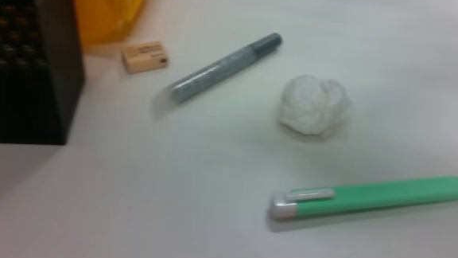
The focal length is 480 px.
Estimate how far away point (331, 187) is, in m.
0.286
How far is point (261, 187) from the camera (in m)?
0.298
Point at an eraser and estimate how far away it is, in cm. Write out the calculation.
Pixel: (145, 57)
Edges: (123, 60), (166, 53)
Size in the image = √((166 - 123)² + (60 - 53)²) = 44 px
Real size ≈ 3.3 cm
Distance from the camera = focal length · real size / size in the image = 480 · 3.3 / 44 = 36.0 cm
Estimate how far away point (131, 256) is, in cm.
25.8
